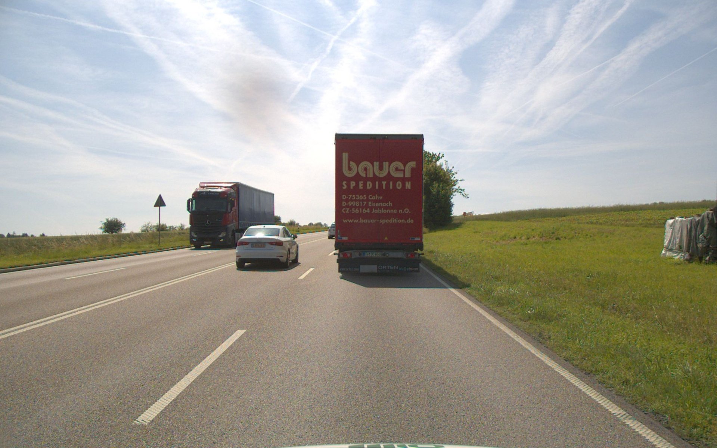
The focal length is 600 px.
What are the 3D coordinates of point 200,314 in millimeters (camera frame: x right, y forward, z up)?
(-2709, 9983, -1491)

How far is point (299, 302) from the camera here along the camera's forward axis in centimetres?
1147

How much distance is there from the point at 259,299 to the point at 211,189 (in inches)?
1122

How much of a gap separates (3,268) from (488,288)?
15651mm

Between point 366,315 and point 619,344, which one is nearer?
point 619,344

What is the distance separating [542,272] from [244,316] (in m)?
10.7

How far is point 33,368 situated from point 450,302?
7.30 m

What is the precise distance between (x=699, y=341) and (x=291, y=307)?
6426 mm

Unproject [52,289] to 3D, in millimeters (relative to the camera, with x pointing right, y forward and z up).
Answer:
(-7278, 14081, -1544)

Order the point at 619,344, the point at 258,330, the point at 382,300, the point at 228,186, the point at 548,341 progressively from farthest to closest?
the point at 228,186
the point at 382,300
the point at 258,330
the point at 548,341
the point at 619,344

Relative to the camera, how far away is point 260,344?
755cm

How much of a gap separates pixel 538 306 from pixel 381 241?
734cm

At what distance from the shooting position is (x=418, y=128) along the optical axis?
16827 mm

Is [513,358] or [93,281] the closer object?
[513,358]

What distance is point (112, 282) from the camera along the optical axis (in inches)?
612

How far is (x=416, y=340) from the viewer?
7808 millimetres

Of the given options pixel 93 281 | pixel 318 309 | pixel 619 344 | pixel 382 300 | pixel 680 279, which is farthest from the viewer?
pixel 93 281

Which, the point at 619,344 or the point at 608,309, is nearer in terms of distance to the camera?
the point at 619,344

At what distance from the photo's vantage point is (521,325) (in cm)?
906

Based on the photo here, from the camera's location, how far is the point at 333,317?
9.65 metres

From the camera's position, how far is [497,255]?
2673 centimetres

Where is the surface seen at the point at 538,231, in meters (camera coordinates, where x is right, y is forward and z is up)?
(13.82, 47.88, -0.84)

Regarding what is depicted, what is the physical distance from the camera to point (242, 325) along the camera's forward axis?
9.00 metres
